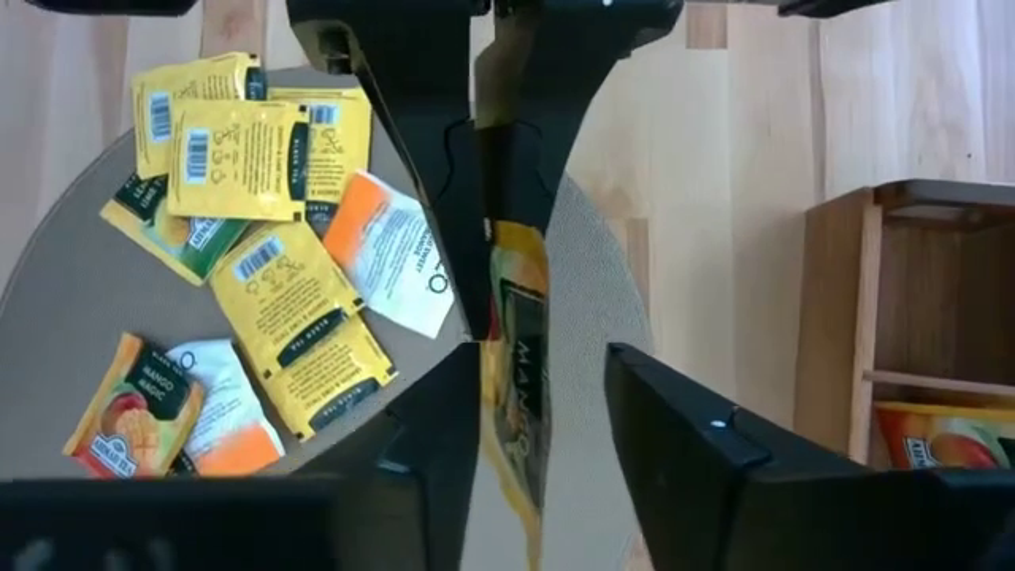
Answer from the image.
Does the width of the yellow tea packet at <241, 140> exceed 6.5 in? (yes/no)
No

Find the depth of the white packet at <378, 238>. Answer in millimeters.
276 mm

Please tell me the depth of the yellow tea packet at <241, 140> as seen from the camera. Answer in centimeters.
28.0 cm

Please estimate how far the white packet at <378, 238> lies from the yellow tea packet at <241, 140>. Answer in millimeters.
93 mm

